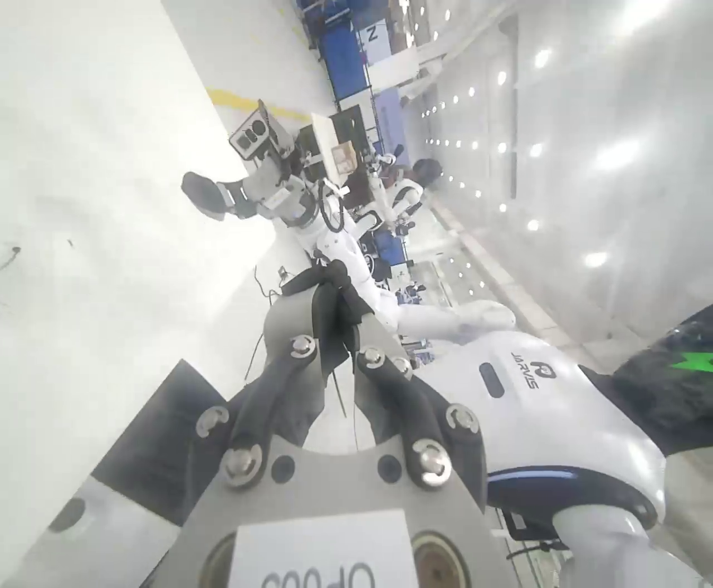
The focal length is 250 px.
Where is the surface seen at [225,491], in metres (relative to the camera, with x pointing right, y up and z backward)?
(-0.026, -0.044, -0.054)

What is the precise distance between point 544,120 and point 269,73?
477.2 cm

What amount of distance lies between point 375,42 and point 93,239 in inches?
288.50

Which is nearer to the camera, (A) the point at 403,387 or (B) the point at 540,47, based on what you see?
(A) the point at 403,387

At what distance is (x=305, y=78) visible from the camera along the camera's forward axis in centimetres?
428.2

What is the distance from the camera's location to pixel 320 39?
515.6 cm

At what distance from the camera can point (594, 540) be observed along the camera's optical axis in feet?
1.011

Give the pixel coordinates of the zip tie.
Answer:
(334, 290)

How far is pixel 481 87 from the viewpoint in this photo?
564.7 cm

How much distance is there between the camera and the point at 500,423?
1.241ft

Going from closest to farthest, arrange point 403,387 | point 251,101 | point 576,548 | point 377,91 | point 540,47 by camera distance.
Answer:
point 403,387 < point 576,548 < point 251,101 < point 540,47 < point 377,91

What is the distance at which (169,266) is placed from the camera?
42.7 cm

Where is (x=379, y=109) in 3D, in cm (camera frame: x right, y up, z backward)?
(85.7, 424.7, -578.6)

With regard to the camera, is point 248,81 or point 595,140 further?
point 595,140

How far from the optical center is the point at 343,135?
2.783 m

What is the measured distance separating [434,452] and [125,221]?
493mm

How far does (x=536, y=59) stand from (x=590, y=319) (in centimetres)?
470.9

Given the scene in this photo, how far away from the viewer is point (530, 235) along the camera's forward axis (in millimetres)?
5437
